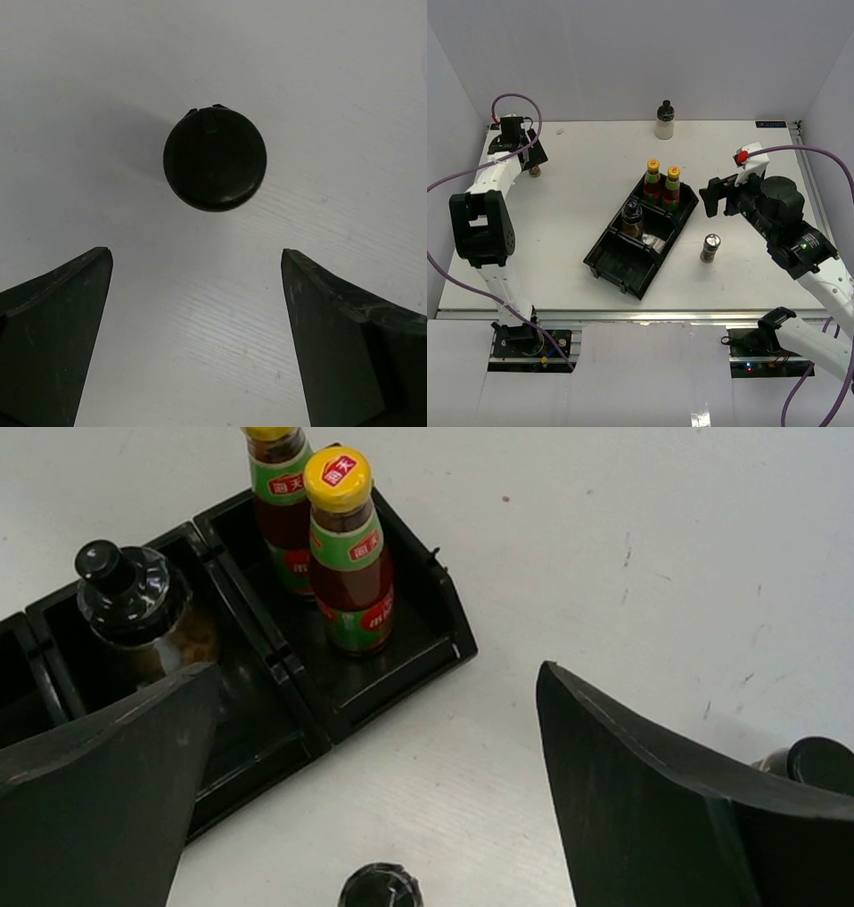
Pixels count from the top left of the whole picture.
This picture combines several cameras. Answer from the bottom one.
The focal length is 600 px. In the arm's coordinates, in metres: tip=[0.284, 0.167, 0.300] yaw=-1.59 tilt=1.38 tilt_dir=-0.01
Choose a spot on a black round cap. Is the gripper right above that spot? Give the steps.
Black round cap: pixel (814, 767)
Where the gripper would land: (398, 833)
Error right in the picture ~ 0.224 m
Error up in the picture ~ 0.020 m
Picture right, in the arm's axes = (cos(yaw), sin(yaw)) = (cos(-1.59), sin(-1.59)) = (-0.019, -1.000)
Picture up, in the arm's axes = (-sin(yaw), cos(yaw)) = (1.000, -0.019)
Move = error right * picture right + error up * picture up = 0.224 * (-0.019, -1.000) + 0.020 * (1.000, -0.019) = (0.016, -0.224) m
Target = tip + move = (0.284, 0.167) + (0.016, -0.224) = (0.300, -0.057) m
Distance to move = sqrt(0.016**2 + (-0.224)**2) = 0.225 m
Lined up (within 0.02 m)? 0.225 >= 0.02, so no
